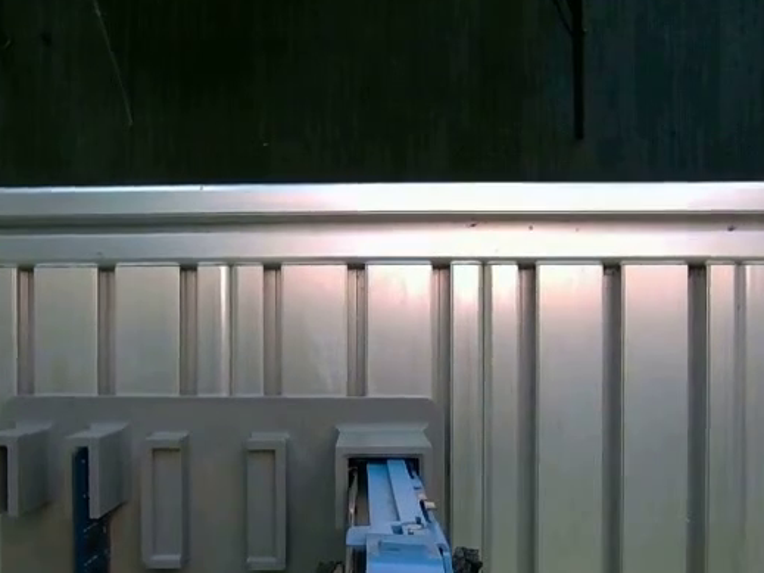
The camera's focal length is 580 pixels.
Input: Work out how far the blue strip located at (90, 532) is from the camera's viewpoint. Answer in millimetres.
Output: 252 millimetres
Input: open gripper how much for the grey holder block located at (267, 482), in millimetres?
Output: 18 millimetres
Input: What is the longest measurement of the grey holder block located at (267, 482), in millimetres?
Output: 60 millimetres
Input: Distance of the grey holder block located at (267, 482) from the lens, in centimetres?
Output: 25.9 centimetres
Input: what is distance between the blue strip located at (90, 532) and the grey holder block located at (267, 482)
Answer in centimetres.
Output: 7.9 centimetres
